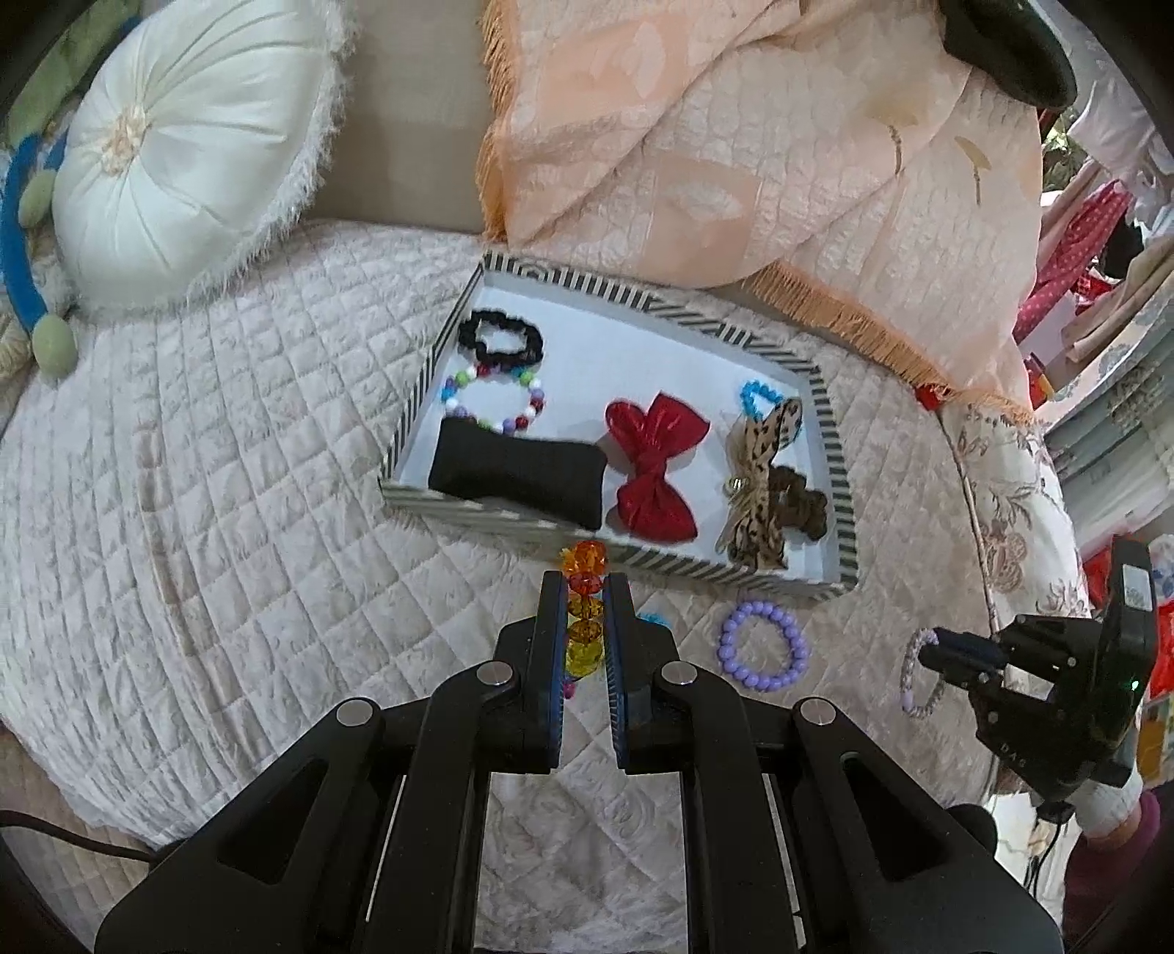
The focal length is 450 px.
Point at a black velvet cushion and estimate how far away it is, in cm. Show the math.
Position in the image: (556, 478)
Opposite edges: (436, 450), (601, 489)
Size in pixels = √((601 - 436)² + (489 - 450)²) = 170 px
Actual size ≈ 10.2 cm
Depth = focal length × actual size / size in pixels = 450 × 10.2 / 170 = 27.0 cm
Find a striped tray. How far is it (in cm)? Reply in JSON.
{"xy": [552, 282], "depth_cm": 36.4}
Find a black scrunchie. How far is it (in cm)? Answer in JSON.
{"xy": [467, 332], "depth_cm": 32.4}
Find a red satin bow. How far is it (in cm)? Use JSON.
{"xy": [654, 511], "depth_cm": 29.1}
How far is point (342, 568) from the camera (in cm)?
23.7
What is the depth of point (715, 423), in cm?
36.2
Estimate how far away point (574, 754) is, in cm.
21.8
